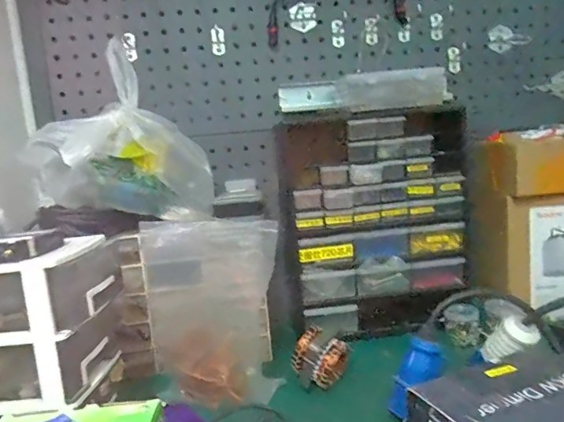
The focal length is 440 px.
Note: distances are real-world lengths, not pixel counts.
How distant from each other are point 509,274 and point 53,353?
0.946 m

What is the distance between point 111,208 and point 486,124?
0.930 meters

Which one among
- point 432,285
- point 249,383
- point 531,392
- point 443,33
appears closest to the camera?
point 531,392

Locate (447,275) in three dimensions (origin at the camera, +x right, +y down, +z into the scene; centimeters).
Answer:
(34.7, 13.4, 92.3)

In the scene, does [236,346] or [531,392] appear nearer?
[531,392]

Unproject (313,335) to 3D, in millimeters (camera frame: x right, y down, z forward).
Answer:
(54, 213, 752)

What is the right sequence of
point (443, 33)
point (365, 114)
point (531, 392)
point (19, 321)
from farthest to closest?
point (443, 33)
point (365, 114)
point (19, 321)
point (531, 392)

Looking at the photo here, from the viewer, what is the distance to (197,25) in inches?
37.77

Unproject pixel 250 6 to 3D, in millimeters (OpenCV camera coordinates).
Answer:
(-70, -447, 964)

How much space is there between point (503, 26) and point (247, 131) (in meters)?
0.660

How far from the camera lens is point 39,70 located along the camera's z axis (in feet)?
3.106

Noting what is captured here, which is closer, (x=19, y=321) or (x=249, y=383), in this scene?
(x=19, y=321)

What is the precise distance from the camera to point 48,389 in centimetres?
56.7

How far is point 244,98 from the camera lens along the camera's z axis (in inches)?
39.09

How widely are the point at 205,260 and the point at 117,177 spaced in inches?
8.36

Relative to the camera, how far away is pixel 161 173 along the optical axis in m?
0.777

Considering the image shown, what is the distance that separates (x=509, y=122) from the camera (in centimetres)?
113.2

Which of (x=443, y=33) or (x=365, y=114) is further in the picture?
(x=443, y=33)

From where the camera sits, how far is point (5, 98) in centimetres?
98.6

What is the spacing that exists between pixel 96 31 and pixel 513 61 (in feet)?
3.113

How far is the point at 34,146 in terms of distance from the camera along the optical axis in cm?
77.6

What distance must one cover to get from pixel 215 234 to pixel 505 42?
0.806 meters

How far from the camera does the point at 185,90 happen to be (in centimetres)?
98.2
